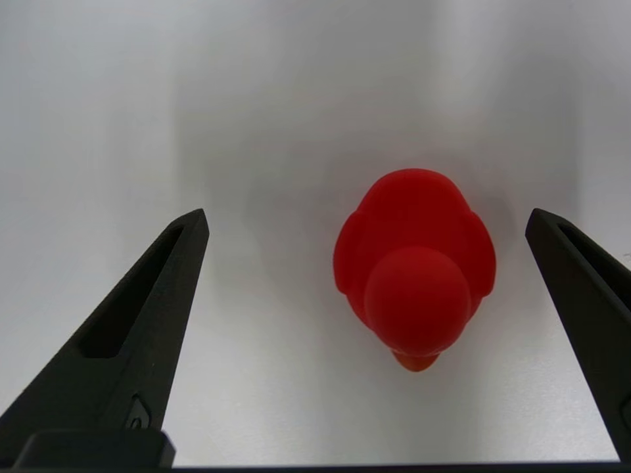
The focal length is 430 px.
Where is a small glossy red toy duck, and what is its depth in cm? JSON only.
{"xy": [415, 265], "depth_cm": 10.8}
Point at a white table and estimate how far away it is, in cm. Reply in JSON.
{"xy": [45, 131], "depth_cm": 15.7}
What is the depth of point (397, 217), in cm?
11.8
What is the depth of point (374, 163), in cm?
14.3
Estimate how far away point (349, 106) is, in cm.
14.4
